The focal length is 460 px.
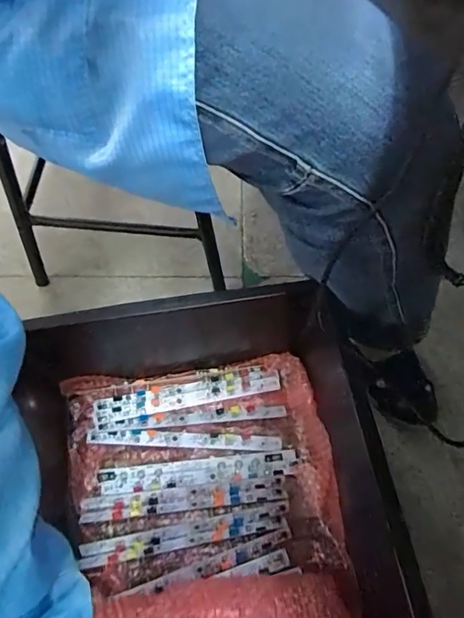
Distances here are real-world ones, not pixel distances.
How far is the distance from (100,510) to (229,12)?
0.62m

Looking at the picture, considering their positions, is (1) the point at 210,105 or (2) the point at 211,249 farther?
(2) the point at 211,249

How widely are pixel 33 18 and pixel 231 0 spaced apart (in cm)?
13.1

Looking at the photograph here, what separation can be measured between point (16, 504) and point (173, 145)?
10.66 inches

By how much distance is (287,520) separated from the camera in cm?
65.2

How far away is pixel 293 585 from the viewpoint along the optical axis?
1.745 ft

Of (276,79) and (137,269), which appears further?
(137,269)

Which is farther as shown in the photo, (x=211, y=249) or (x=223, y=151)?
(x=211, y=249)

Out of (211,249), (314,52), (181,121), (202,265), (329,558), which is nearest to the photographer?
(314,52)

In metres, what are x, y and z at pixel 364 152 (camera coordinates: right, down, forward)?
(0.092, -0.108, 0.322)

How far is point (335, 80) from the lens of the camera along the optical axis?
0.31m

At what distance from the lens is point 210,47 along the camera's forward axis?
0.31m

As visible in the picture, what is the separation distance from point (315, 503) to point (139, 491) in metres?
0.25

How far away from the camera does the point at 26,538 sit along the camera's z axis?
0.27 meters

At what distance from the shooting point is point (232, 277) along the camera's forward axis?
846 mm

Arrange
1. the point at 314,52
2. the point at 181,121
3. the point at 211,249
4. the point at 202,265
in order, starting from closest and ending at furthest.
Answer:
1. the point at 314,52
2. the point at 181,121
3. the point at 211,249
4. the point at 202,265

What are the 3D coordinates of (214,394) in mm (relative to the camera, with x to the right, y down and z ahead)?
(-27, 133, 728)

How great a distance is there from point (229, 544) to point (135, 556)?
5.06 inches

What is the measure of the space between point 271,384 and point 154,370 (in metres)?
0.19

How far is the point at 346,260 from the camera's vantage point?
43.4 cm

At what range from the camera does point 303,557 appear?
629 millimetres

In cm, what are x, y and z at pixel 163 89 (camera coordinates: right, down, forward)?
(-4.8, -15.5, 32.9)

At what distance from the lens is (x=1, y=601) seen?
0.26 metres
